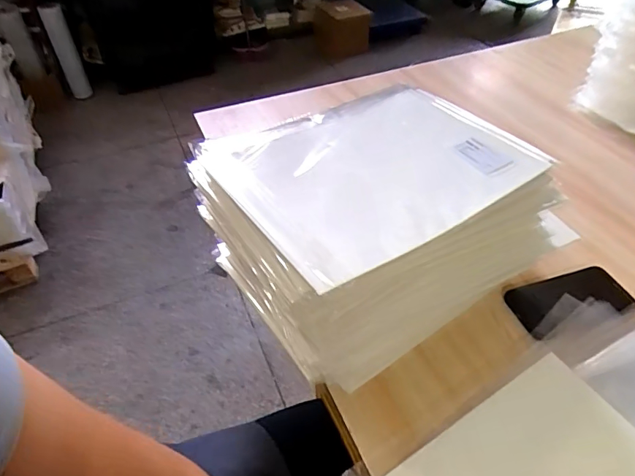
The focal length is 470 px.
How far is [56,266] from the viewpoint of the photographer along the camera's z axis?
64.33 inches

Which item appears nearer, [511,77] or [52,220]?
[511,77]

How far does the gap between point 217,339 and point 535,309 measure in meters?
1.072

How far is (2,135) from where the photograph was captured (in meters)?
1.480

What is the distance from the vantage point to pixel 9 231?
139.7 centimetres

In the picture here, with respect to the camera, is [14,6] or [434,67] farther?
[14,6]

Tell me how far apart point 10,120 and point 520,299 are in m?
1.846

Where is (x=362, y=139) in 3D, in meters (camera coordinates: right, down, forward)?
(0.055, -0.121, 0.567)

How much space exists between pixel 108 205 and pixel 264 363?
0.948 m

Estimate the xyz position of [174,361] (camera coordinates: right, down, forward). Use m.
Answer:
(-0.431, 0.373, 1.399)

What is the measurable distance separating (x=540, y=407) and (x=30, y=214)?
157.1 cm

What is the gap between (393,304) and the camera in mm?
462

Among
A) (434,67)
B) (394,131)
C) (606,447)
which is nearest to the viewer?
(606,447)

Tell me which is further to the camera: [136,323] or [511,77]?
[136,323]

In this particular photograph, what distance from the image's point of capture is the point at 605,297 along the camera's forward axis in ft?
1.888

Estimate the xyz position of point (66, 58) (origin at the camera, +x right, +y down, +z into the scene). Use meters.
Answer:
(-1.228, -0.876, 2.257)

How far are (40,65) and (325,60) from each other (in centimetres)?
142.9

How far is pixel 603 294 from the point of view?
577 mm

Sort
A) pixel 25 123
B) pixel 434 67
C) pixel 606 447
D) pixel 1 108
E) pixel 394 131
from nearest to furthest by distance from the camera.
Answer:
1. pixel 606 447
2. pixel 394 131
3. pixel 434 67
4. pixel 1 108
5. pixel 25 123

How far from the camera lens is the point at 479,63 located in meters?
0.927

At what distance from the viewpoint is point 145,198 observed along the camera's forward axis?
184.5cm

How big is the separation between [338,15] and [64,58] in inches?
54.23

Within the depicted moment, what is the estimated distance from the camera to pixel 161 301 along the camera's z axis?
1.522 metres
